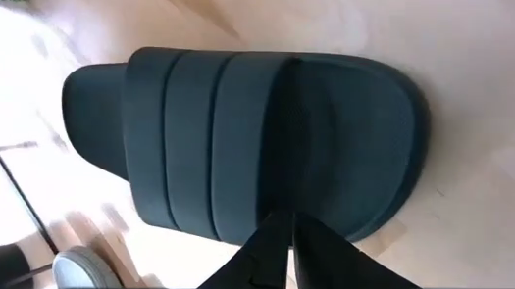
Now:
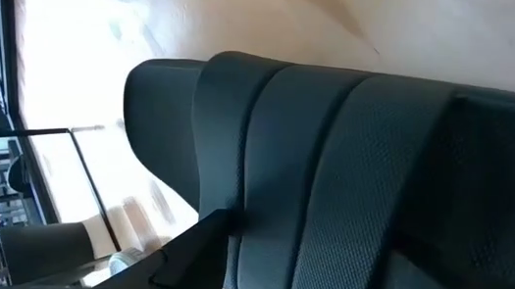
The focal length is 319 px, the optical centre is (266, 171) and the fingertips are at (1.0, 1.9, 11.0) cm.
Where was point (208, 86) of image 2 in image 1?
[133, 77]
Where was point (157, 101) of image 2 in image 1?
[90, 100]
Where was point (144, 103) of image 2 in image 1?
[82, 105]
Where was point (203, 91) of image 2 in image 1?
[129, 82]
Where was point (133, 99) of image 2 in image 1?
[72, 103]
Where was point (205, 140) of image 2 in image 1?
[132, 123]
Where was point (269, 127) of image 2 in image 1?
[175, 97]
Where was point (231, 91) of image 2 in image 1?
[150, 77]
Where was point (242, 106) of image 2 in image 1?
[159, 87]
